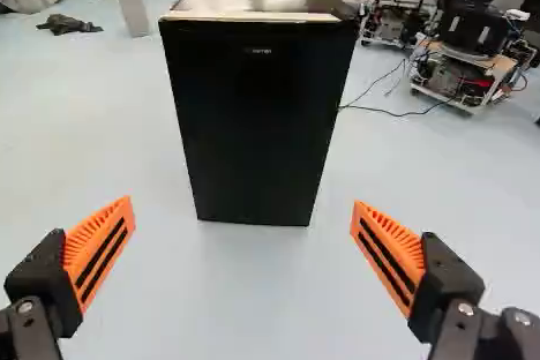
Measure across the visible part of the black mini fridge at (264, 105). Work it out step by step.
Actual size: about 44.7 cm
Edge pixels: (175, 105), (338, 105)
Apparent size = 338 - 175 = 163 px
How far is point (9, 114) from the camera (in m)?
1.736
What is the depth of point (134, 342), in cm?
80.9
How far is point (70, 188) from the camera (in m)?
1.265
